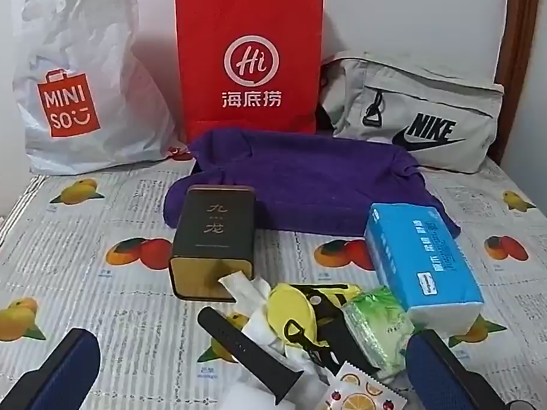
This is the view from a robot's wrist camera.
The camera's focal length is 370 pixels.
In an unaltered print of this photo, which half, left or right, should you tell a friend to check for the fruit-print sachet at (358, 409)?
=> Right.
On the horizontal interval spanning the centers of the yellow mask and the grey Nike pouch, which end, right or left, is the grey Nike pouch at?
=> Right.
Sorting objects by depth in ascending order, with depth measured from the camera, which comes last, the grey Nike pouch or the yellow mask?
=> The grey Nike pouch.
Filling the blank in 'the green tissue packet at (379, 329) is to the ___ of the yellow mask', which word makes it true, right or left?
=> Right.
